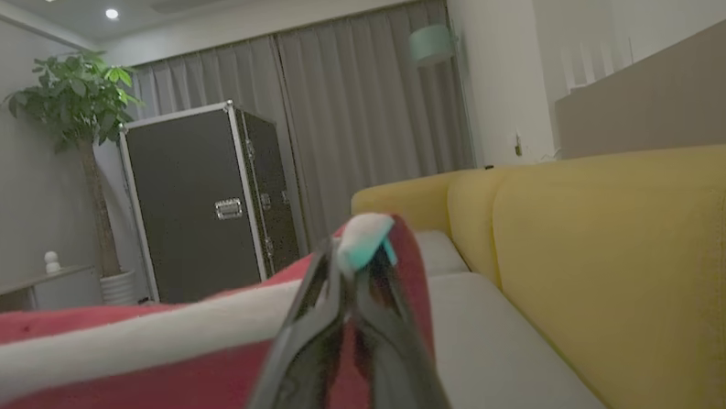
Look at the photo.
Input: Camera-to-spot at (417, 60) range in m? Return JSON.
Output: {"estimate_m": 3.12}
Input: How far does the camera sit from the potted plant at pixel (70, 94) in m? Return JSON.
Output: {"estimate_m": 2.86}
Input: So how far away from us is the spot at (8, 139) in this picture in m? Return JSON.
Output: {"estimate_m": 2.70}
